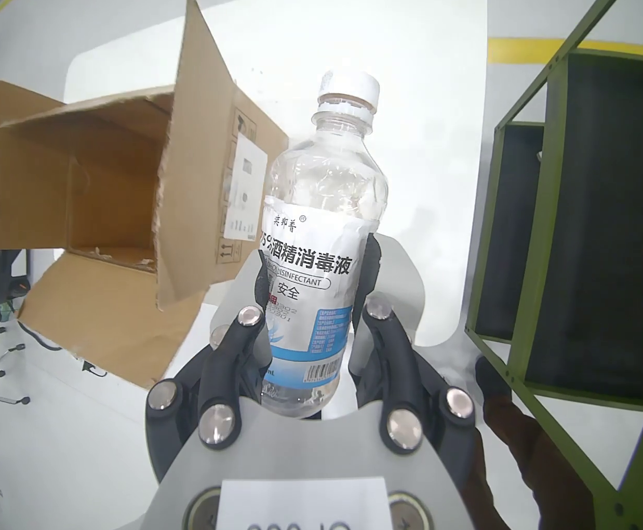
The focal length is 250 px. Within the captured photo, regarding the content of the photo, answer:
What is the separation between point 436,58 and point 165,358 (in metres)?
0.52

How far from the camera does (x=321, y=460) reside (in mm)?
53

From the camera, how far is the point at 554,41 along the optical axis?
761 millimetres

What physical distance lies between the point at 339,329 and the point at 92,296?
14.05 inches

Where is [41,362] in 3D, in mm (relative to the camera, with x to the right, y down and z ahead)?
(-2155, 758, 1712)

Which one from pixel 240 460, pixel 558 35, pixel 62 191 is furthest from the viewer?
pixel 558 35

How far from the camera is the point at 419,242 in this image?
0.37m

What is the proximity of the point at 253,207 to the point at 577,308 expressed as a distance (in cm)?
63.9

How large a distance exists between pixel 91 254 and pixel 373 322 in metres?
0.45

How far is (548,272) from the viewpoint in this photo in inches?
18.73

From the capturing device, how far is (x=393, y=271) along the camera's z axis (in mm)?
101

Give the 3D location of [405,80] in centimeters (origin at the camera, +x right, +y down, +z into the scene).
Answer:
(12.3, -27.3, 35.4)

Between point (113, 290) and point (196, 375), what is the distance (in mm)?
328

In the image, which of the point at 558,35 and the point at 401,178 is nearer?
the point at 401,178

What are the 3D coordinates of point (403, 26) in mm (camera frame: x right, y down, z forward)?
(123, -357, 346)

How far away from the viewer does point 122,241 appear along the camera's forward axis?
457 mm

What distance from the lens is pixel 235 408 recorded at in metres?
0.06

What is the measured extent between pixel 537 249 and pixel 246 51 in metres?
0.66

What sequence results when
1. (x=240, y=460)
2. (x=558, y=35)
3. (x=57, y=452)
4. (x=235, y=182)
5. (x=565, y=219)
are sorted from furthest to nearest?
1. (x=57, y=452)
2. (x=558, y=35)
3. (x=565, y=219)
4. (x=235, y=182)
5. (x=240, y=460)

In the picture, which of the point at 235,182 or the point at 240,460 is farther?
the point at 235,182

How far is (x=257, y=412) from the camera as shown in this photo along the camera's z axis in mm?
62

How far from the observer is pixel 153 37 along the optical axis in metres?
0.48
